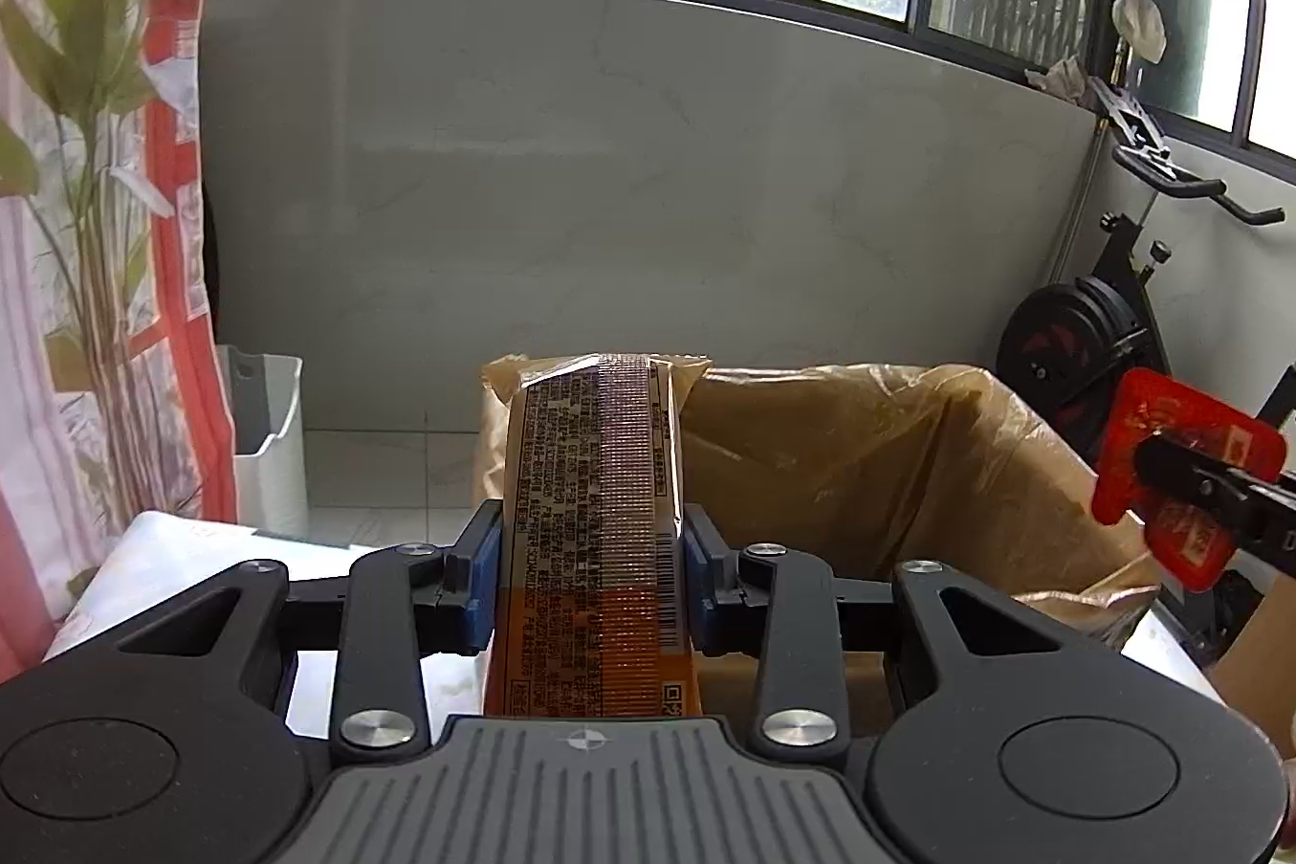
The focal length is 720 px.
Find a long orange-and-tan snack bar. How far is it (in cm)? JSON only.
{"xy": [596, 517], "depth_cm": 12.4}
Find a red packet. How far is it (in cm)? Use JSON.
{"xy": [1147, 406], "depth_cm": 21.7}
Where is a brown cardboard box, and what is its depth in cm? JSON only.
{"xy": [870, 457], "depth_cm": 40.1}
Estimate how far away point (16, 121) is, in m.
0.348
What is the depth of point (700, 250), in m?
1.544
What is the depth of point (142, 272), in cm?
56.3
